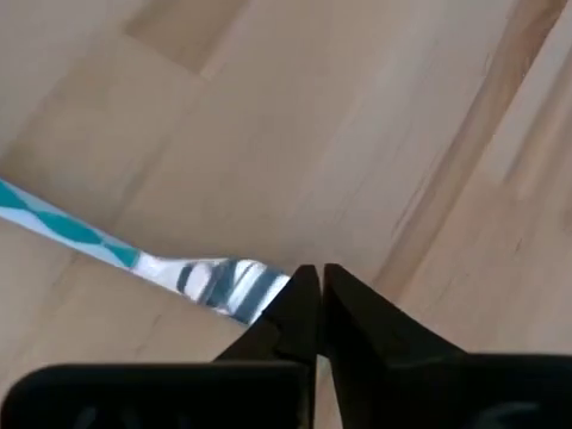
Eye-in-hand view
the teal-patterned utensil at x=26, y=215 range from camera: 11.5 centimetres
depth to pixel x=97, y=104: 12.7 centimetres
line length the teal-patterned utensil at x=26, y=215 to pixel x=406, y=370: 11.5 centimetres
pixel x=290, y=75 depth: 13.0 centimetres
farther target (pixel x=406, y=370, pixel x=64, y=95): pixel x=64, y=95
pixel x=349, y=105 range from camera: 12.8 centimetres
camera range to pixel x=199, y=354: 11.4 centimetres
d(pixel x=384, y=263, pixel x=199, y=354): 6.2 centimetres
